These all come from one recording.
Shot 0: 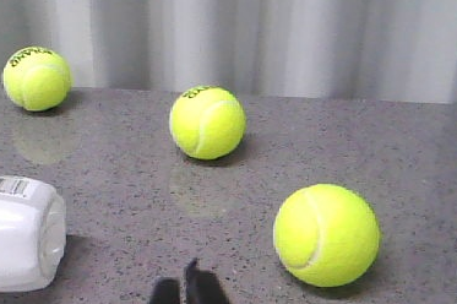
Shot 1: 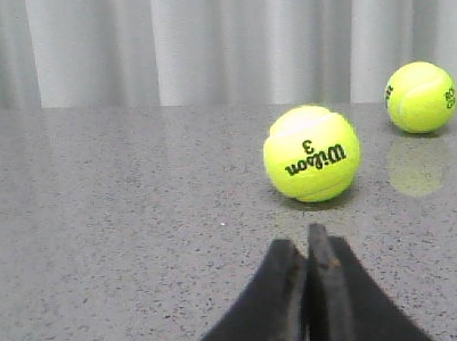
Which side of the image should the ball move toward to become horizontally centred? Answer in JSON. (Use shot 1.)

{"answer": "left"}

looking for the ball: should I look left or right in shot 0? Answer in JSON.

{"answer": "right"}

